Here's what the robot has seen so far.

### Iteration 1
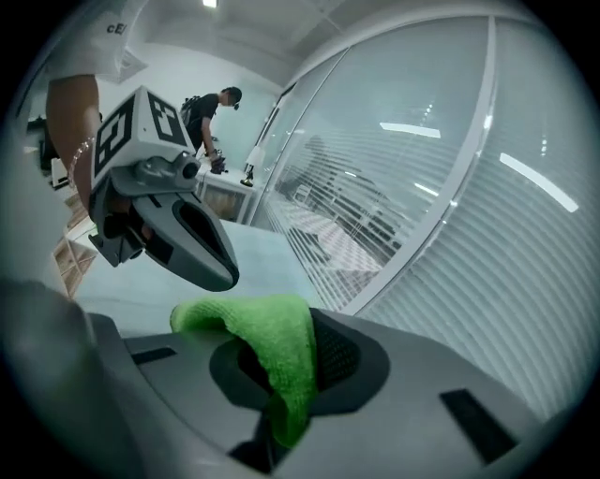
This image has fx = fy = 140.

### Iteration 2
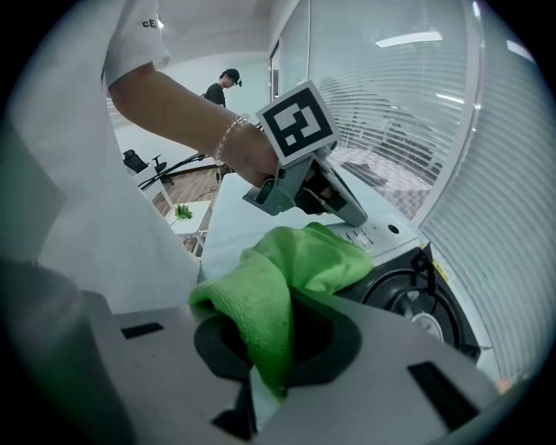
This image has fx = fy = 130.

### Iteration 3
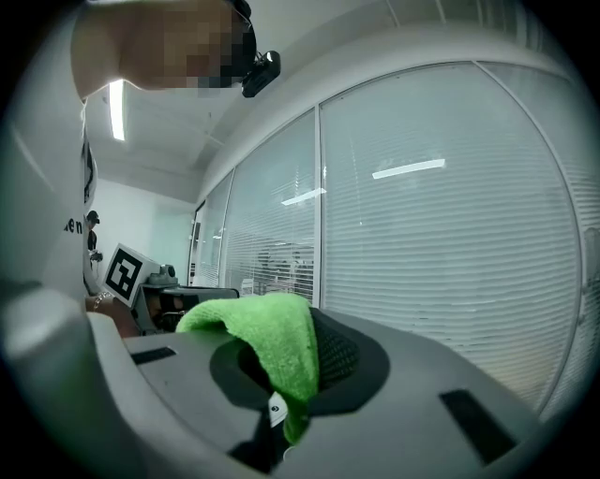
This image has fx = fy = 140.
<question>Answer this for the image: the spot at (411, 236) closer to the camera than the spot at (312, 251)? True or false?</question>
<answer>true</answer>
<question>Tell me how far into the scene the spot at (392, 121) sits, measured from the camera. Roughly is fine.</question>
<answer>44 cm.</answer>
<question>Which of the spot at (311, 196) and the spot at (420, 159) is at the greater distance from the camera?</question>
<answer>That would be the spot at (311, 196).</answer>
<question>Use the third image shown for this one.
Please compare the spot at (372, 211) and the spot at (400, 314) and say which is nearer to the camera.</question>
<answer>The spot at (400, 314).</answer>
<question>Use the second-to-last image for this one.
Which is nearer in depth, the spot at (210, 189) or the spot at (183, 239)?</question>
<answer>It's the spot at (183, 239).</answer>
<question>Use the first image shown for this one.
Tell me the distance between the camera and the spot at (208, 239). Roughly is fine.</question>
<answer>I'd estimate 13 cm.</answer>
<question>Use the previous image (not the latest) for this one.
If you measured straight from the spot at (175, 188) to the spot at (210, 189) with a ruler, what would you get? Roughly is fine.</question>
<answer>About 103 cm.</answer>
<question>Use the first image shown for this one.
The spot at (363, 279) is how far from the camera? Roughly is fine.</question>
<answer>35 cm or so.</answer>
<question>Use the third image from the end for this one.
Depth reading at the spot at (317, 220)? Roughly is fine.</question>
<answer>About 56 cm.</answer>
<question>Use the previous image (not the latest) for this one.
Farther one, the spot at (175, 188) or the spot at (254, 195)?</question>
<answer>The spot at (175, 188) is deeper.</answer>
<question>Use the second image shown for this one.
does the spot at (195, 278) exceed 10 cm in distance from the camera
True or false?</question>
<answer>true</answer>
